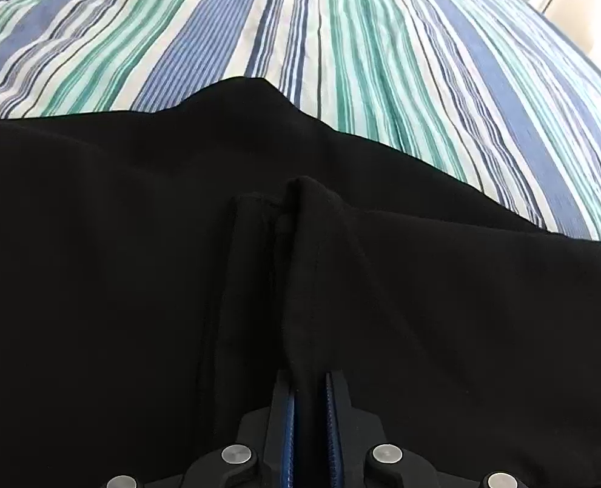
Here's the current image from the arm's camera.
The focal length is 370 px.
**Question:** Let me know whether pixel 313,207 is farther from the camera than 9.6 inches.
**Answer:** no

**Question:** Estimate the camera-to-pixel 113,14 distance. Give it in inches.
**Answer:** ~11.1 inches

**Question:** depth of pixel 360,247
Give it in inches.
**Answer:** ~5.9 inches

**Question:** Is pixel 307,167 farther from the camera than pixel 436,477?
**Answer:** yes

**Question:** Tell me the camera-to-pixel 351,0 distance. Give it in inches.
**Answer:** ~15.8 inches

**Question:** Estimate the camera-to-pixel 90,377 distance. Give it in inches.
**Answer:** ~4.1 inches

